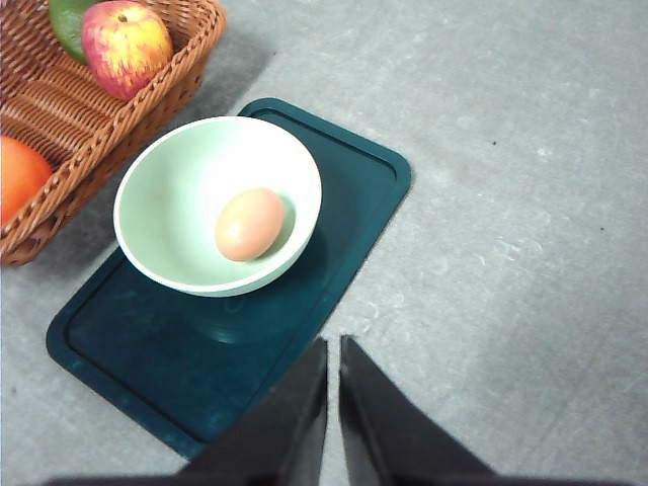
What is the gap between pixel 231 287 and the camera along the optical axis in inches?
10.74

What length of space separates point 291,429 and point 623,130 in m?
0.422

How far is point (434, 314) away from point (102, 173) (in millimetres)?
278

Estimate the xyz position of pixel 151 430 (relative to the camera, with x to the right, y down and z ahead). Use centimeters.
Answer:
(-11.3, 11.8, 28.6)

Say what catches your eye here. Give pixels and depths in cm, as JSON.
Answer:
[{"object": "pinkish-tan egg", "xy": [249, 224], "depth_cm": 30.7}, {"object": "tray", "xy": [344, 204], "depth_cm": 36.4}, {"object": "bowl", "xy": [182, 182], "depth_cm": 34.1}]

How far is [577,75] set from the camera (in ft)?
1.379

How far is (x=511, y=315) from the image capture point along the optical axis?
321 mm

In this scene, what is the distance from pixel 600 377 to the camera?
30.1 centimetres

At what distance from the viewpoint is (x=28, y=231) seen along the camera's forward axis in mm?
296

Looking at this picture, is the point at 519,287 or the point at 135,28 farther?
the point at 135,28

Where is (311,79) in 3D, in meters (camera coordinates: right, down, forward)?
(-0.020, -0.152, 0.429)

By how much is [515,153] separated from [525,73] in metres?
0.094

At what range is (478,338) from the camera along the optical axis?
1.032 feet

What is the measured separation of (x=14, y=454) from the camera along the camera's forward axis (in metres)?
0.290

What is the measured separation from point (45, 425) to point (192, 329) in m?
0.109

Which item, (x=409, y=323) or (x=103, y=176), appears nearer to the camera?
(x=409, y=323)

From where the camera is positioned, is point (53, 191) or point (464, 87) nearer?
point (53, 191)

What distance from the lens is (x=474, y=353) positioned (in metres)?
0.310
